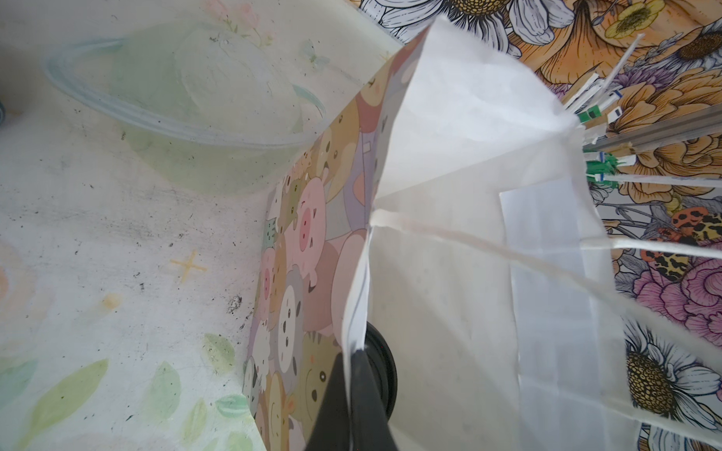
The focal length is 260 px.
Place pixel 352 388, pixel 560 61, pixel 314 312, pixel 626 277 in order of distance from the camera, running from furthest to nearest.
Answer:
pixel 626 277, pixel 560 61, pixel 314 312, pixel 352 388

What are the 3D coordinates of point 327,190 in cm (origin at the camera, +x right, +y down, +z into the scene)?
(-1.8, -1.7, 13.5)

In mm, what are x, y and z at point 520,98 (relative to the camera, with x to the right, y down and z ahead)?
(72, -54, 120)

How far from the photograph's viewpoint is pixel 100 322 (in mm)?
216

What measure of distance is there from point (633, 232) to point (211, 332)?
0.91 meters

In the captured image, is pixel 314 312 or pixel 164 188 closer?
pixel 314 312

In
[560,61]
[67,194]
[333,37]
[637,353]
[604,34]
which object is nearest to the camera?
[67,194]

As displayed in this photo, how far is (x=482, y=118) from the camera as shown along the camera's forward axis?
0.439 feet

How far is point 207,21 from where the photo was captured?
0.29 meters

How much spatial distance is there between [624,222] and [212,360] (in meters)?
0.91

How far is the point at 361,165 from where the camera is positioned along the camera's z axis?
0.11 m

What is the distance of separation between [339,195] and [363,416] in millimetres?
81

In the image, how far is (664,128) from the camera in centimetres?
62.1

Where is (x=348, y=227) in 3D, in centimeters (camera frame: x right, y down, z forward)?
(-0.5, 0.1, 10.8)

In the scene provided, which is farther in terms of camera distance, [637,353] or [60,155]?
[637,353]

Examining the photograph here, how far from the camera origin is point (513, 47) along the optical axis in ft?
1.65

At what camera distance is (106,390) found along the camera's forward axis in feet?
0.70

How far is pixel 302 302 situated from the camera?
0.469 feet

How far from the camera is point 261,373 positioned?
0.682 ft

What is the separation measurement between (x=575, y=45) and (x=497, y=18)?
158mm

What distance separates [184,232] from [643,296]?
90.7 centimetres

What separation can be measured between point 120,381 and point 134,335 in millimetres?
35

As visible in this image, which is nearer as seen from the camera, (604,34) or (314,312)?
(314,312)
